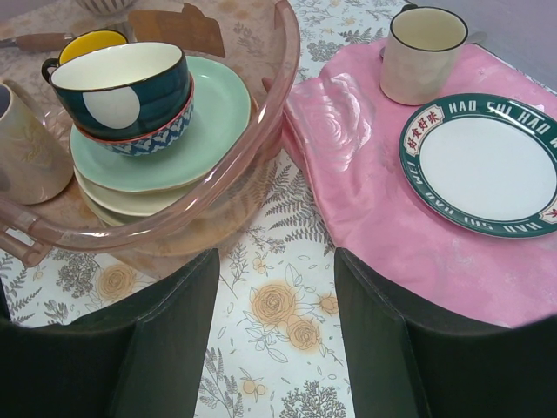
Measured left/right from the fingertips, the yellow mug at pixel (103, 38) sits 0.228 m left.
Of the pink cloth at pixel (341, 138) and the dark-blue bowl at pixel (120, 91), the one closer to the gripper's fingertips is the dark-blue bowl.
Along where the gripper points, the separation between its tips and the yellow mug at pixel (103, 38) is 0.371 m.
